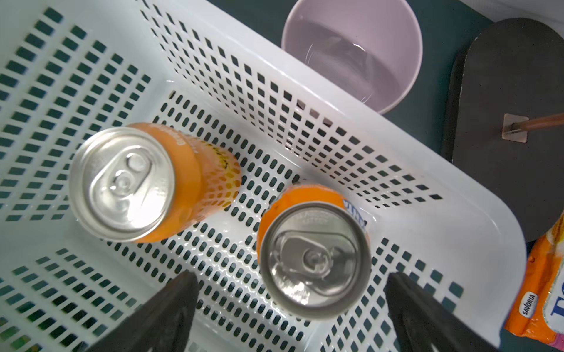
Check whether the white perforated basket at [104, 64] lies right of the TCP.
No
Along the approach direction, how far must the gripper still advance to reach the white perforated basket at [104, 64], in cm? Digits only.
11.5
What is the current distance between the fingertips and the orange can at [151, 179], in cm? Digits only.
8.5
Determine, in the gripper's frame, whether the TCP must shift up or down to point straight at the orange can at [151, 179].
up
